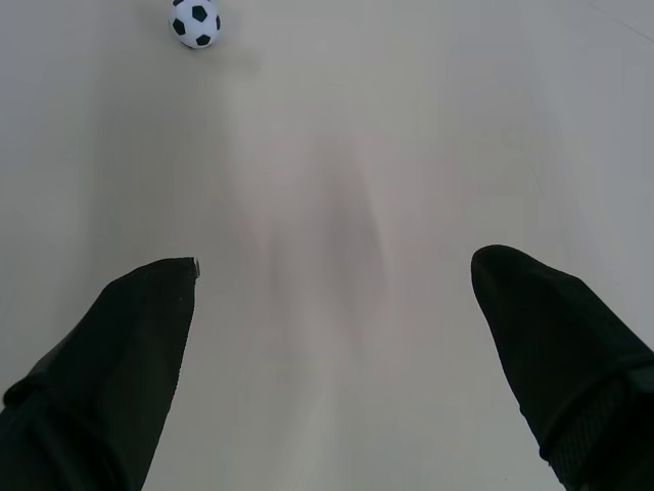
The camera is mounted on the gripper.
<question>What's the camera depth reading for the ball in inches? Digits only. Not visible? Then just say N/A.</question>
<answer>6.6</answer>
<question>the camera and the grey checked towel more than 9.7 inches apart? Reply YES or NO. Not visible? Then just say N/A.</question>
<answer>N/A</answer>
